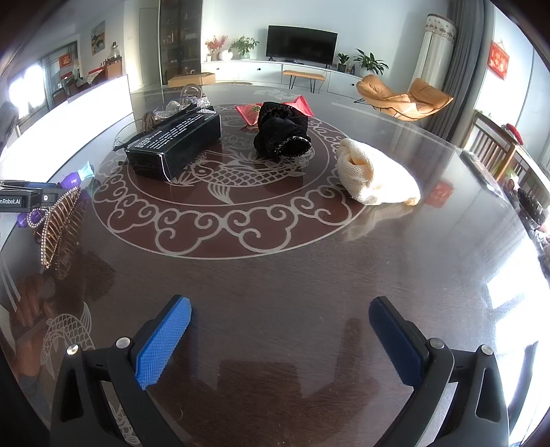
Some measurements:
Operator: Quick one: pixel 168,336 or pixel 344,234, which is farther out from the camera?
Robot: pixel 344,234
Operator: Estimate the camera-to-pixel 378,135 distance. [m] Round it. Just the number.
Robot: 0.31
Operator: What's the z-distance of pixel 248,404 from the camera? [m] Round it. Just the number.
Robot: 0.08
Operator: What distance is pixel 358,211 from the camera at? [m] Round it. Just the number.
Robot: 0.18
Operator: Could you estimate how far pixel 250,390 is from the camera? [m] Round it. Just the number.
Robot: 0.09
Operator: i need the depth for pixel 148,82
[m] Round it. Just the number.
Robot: 2.76
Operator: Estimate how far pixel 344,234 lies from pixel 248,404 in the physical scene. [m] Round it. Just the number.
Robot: 0.13
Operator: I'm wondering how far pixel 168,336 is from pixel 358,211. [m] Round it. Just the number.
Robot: 0.17
